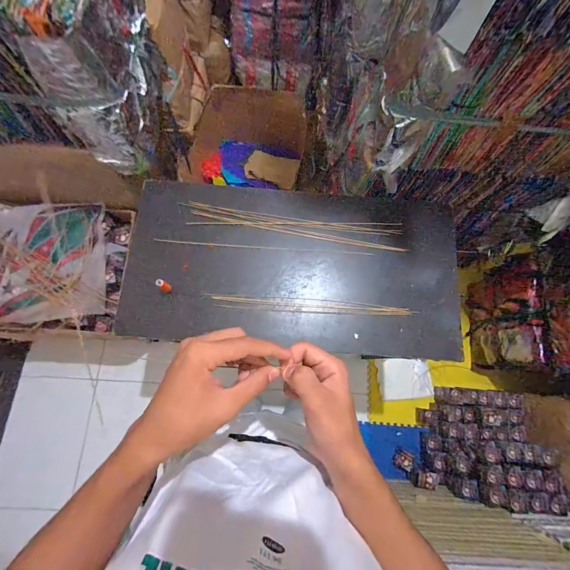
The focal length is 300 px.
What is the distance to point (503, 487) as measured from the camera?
102.0 cm

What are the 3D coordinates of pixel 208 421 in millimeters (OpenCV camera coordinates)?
(-67, 120, 264)

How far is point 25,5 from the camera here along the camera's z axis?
0.487 metres

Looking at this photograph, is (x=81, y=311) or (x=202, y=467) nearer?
(x=202, y=467)

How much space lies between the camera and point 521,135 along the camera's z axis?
0.712 meters

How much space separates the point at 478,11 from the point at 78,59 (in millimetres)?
676

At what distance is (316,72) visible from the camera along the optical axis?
1.376 meters

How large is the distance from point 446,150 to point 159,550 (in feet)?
3.019

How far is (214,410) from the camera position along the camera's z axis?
26.6 cm

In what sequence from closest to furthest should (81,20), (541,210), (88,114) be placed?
(81,20) < (88,114) < (541,210)

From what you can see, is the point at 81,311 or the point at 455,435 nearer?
the point at 81,311

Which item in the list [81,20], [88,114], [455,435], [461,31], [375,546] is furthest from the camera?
[455,435]

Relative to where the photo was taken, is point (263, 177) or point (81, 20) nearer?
point (81, 20)

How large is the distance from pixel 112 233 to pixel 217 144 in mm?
613

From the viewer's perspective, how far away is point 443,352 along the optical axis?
0.689 meters

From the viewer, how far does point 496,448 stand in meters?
1.064

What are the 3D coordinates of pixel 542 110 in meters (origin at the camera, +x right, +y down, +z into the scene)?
(0.550, -0.372, 0.640)

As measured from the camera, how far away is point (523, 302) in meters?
1.111

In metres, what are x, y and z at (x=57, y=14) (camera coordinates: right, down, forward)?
(-0.384, -0.456, 0.506)

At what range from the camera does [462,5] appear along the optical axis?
1.438 ft

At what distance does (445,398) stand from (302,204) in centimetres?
100.4

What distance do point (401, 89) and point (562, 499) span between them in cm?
137.8

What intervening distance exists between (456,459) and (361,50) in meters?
1.459
